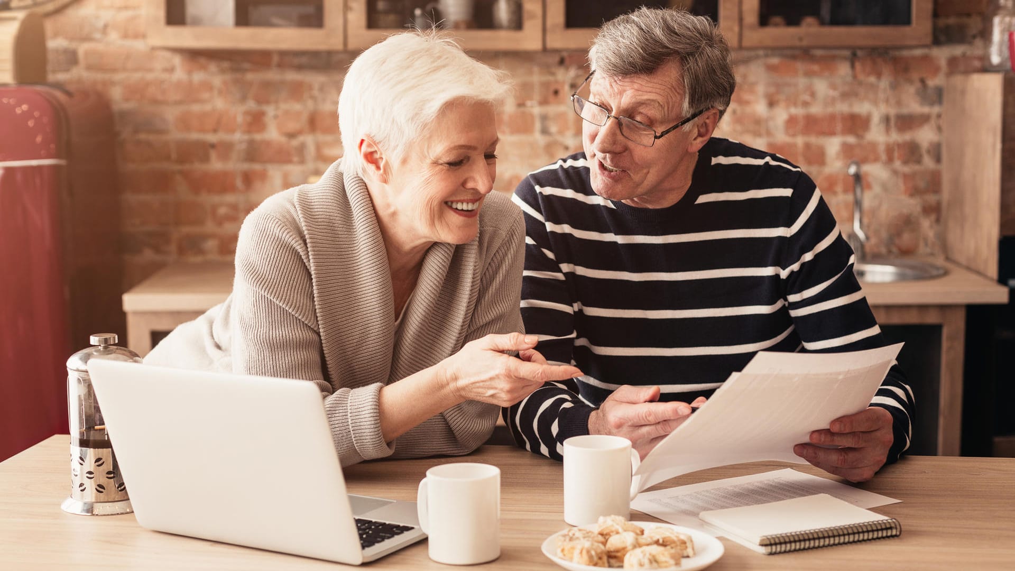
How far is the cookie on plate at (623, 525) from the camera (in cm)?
108.8
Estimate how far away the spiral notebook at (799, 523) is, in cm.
116.4
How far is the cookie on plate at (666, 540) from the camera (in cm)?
106.8
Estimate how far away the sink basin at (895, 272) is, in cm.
295.5
